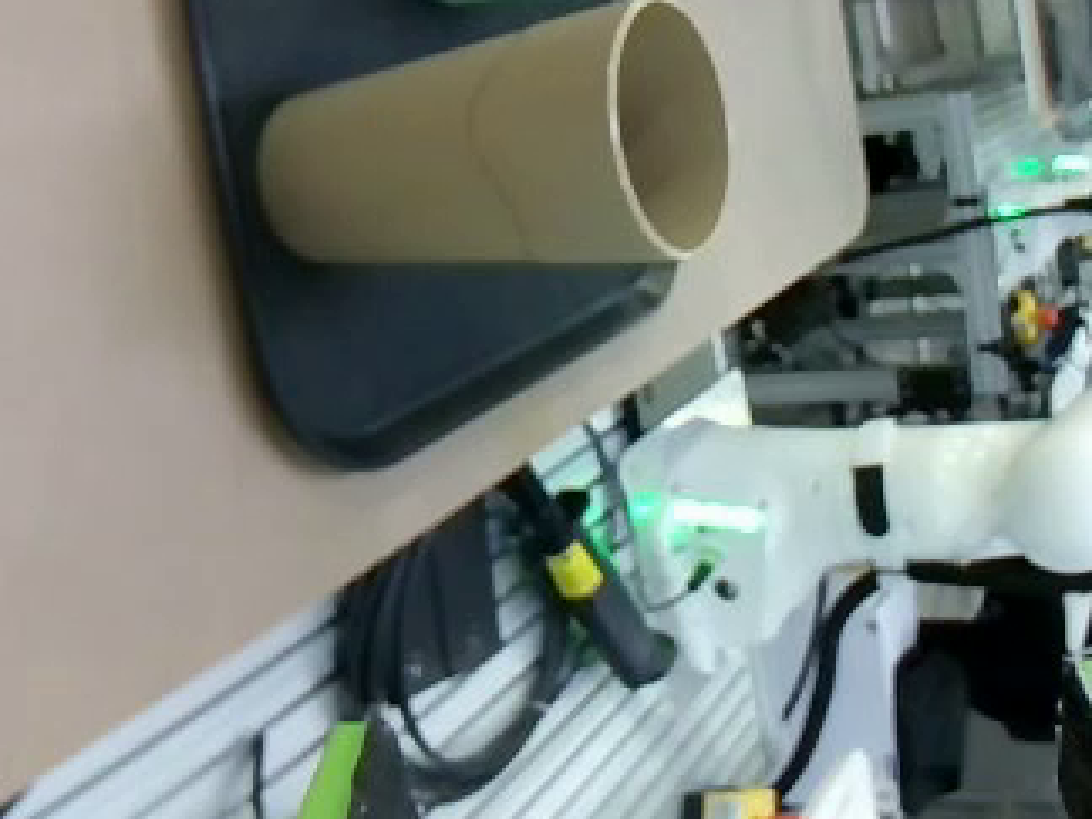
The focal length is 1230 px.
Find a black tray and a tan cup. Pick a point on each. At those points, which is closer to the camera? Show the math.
Black tray: pixel (379, 355), depth ≈ 49.4 cm
Tan cup: pixel (557, 143), depth ≈ 36.0 cm
Depths: 36.0 < 49.4
Closer to the camera: tan cup
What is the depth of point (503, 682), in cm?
78.9
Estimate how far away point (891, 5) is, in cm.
247.9
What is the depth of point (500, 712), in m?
0.782
